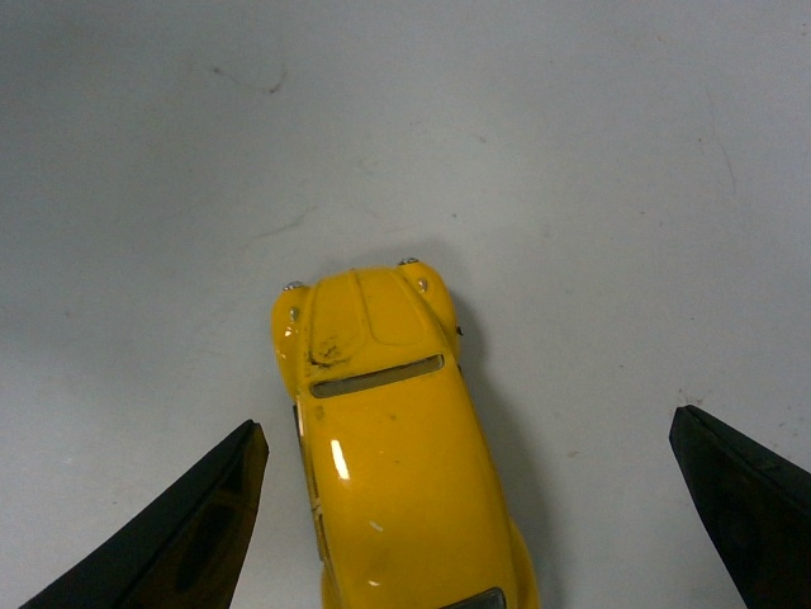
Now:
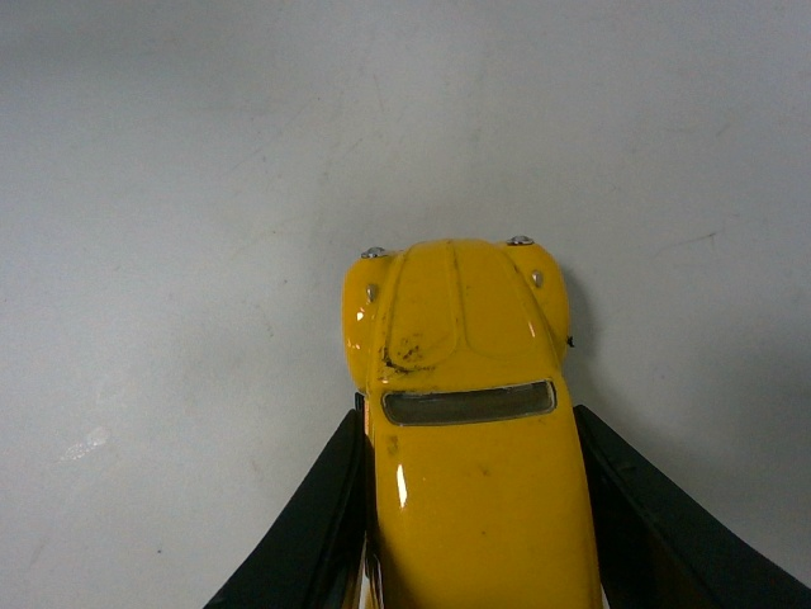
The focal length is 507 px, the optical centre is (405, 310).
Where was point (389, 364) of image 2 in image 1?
moved
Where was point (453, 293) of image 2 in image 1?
moved
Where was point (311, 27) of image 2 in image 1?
[202, 424]
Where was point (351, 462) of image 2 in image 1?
on the gripper
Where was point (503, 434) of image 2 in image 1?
moved
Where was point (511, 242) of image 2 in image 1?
moved
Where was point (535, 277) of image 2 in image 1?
moved
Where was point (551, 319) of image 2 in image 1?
moved
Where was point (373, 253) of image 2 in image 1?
moved
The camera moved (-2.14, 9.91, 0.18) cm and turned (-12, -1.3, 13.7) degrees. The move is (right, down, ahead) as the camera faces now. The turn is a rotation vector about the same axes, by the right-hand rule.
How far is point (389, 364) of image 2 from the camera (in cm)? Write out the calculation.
In image 1: it moved, so can't triangulate
Depth ≈ 8.9 cm
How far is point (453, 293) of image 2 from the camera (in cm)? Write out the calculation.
In image 1: it moved, so can't triangulate
Depth ≈ 9.5 cm
